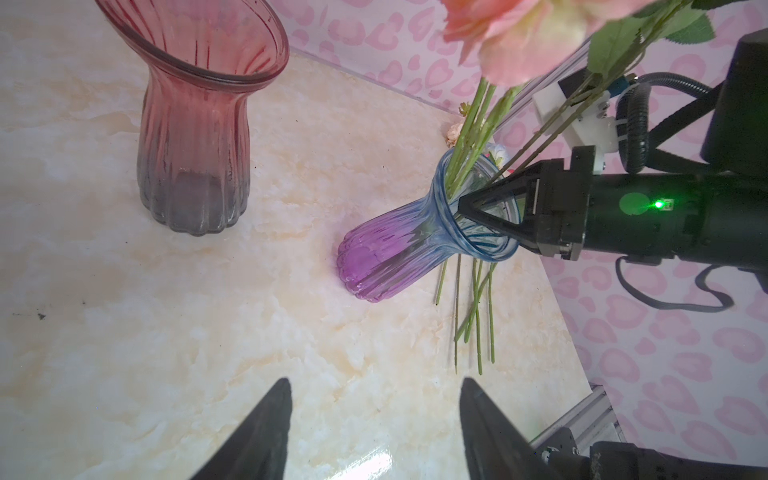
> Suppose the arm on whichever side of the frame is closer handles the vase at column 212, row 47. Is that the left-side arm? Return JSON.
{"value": "yes"}
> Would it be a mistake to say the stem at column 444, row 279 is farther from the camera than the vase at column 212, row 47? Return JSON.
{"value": "no"}
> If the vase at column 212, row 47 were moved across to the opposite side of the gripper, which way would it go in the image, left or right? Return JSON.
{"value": "right"}
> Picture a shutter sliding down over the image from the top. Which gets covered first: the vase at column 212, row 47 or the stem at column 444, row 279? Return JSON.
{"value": "the vase"}
